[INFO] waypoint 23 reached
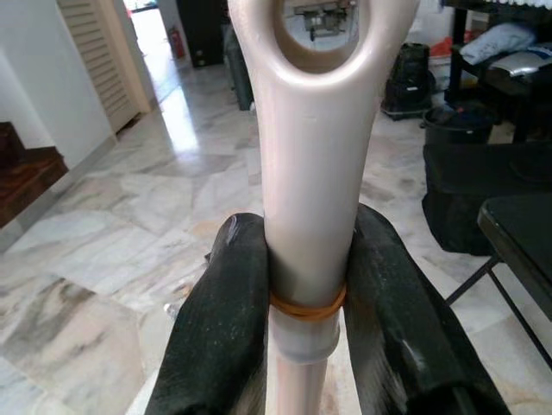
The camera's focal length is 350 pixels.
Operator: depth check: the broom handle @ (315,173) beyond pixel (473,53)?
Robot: no
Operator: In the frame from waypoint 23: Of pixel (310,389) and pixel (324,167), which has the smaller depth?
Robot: pixel (324,167)
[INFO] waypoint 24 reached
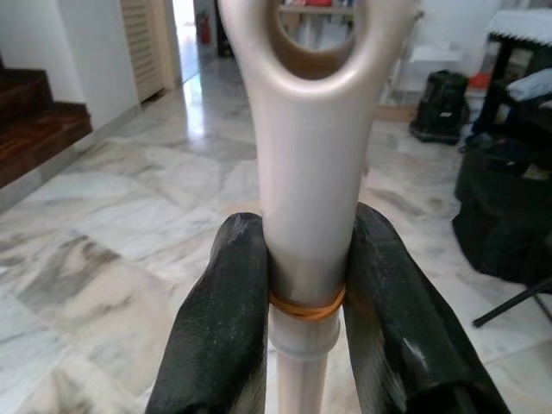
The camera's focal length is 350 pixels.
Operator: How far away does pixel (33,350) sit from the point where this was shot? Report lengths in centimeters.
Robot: 91.1 centimetres
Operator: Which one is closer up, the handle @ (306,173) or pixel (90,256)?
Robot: the handle @ (306,173)
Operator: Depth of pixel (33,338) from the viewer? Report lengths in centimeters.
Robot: 93.9 centimetres
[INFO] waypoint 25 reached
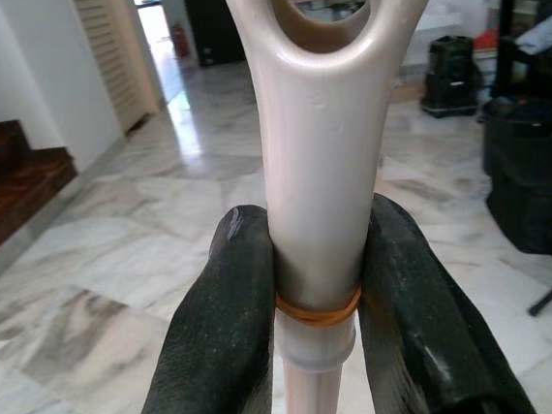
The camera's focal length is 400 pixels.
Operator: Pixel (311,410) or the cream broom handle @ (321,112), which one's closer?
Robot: the cream broom handle @ (321,112)
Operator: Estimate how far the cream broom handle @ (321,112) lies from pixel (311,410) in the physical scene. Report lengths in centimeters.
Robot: 10.0 centimetres
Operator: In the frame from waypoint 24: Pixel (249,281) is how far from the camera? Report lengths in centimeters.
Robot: 6.5 centimetres
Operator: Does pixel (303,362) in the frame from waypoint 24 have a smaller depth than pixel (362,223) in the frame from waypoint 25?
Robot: no
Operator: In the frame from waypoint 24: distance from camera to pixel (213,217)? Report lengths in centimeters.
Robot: 141.8 centimetres
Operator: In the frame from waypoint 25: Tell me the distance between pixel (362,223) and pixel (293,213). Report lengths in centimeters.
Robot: 1.4 centimetres
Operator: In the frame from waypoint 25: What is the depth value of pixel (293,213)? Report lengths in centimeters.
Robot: 7.4 centimetres
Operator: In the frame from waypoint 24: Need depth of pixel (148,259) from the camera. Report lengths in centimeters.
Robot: 120.0 centimetres
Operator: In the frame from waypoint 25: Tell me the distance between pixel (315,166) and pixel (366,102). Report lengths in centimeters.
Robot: 1.3 centimetres
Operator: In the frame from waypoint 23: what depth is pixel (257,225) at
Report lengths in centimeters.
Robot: 8.3 centimetres
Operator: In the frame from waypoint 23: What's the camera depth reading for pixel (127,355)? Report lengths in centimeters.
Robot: 101.4 centimetres
